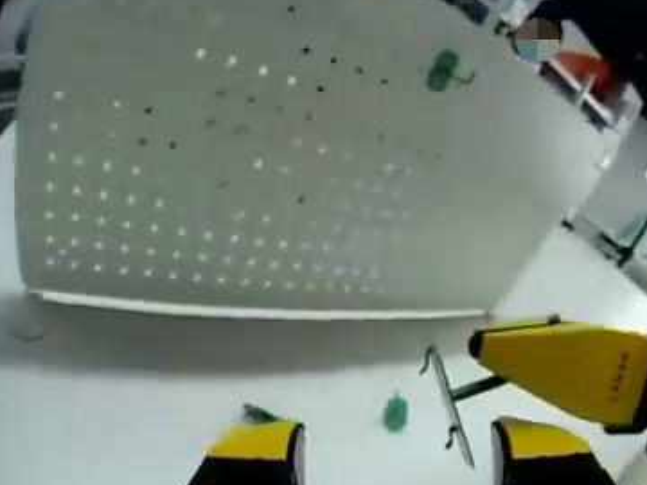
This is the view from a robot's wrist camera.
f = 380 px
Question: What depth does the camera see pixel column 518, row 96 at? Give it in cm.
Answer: 36.2 centimetres

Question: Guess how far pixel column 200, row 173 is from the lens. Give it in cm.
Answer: 30.5 centimetres

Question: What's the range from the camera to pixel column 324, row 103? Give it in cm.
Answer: 30.5 centimetres

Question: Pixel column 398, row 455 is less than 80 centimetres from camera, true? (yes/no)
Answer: Yes

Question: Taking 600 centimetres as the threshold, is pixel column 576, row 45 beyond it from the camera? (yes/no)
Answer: No

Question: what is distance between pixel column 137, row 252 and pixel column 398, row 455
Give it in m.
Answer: 0.313 metres

